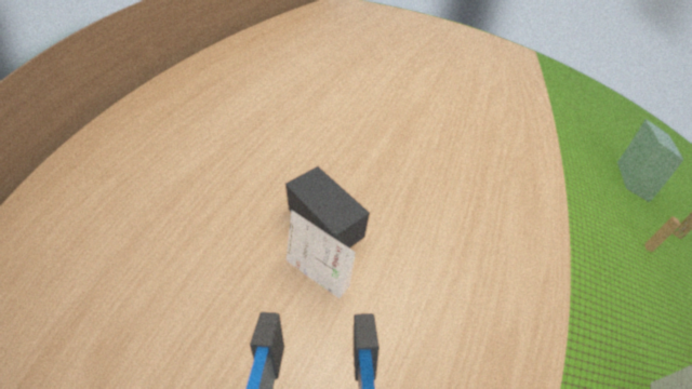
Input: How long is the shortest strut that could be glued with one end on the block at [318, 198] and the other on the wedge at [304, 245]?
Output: approximately 1.3 cm
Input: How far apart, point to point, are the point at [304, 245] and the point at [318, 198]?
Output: approximately 4.6 cm
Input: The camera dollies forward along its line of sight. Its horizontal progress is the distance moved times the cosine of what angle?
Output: approximately 48 degrees
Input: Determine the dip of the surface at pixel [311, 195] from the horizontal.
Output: approximately 0 degrees
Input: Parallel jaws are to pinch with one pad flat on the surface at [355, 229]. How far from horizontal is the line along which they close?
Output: approximately 1 degree
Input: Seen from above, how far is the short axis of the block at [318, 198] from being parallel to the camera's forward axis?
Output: approximately 49 degrees
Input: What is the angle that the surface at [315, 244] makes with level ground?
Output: approximately 76 degrees
